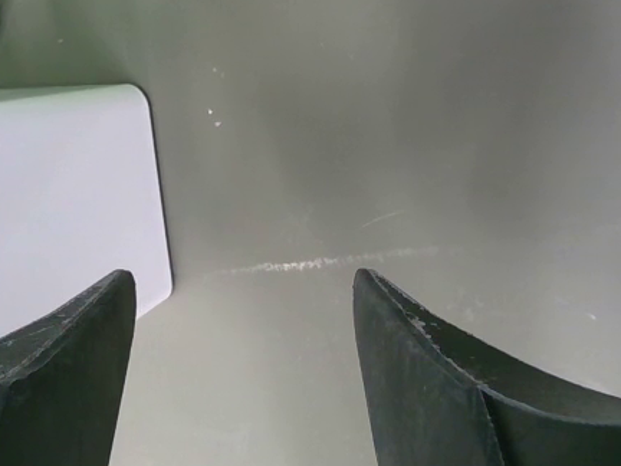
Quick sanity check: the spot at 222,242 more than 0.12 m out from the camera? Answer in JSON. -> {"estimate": true}
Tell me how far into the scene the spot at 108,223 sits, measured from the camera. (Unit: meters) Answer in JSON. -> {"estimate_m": 0.196}
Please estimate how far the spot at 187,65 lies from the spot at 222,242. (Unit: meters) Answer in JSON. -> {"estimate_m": 0.068}
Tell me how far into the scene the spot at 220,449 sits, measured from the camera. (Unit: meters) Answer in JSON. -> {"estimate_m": 0.257}
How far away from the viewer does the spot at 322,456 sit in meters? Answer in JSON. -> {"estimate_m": 0.231}
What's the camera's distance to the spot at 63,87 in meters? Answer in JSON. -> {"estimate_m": 0.227}
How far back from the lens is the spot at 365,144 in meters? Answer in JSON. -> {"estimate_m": 0.178}
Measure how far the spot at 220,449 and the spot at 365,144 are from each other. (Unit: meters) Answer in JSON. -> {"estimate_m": 0.160}
